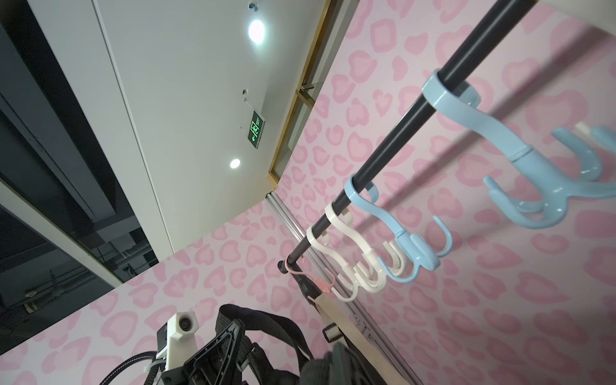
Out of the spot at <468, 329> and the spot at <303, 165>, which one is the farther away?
the spot at <303, 165>
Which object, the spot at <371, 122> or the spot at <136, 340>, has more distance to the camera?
the spot at <136, 340>
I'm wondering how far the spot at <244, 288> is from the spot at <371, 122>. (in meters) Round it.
about 0.64 m
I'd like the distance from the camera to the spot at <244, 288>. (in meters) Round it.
about 0.75 m
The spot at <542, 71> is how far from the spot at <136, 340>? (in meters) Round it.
about 1.06 m
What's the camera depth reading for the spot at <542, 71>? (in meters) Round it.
about 0.33 m
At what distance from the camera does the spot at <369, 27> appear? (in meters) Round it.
about 0.50 m
